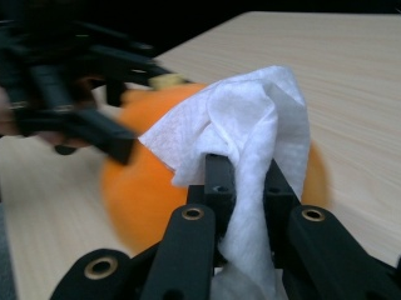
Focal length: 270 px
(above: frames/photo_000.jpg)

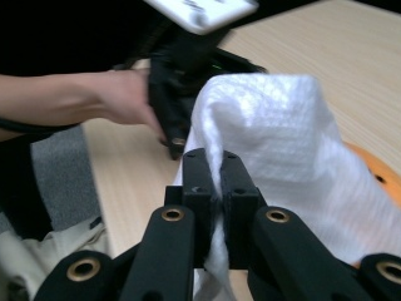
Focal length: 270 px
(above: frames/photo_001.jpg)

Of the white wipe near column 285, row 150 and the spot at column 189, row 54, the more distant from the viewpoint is the spot at column 189, row 54.
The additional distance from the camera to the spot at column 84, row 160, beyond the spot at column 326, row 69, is 32.5 inches.
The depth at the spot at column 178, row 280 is 1.9 inches.
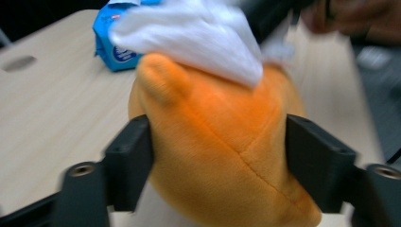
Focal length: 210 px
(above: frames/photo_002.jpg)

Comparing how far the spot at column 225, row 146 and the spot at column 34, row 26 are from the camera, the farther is the spot at column 34, row 26.
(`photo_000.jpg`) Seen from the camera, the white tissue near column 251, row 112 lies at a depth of 3.5 inches.
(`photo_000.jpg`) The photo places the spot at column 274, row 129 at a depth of 3.3 inches.
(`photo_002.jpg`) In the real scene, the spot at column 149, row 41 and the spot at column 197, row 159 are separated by 1.8 inches, point to point.
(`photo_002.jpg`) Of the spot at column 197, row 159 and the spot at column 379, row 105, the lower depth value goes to the spot at column 197, row 159.
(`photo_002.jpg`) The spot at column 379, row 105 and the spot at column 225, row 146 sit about 53.4 inches from each other.
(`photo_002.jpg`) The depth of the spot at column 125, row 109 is 9.8 inches.
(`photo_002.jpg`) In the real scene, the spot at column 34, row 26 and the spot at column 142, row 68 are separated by 72.9 inches, point to point.
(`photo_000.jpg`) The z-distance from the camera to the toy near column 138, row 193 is 4.6 inches.
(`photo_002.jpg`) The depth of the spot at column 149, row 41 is 3.0 inches.
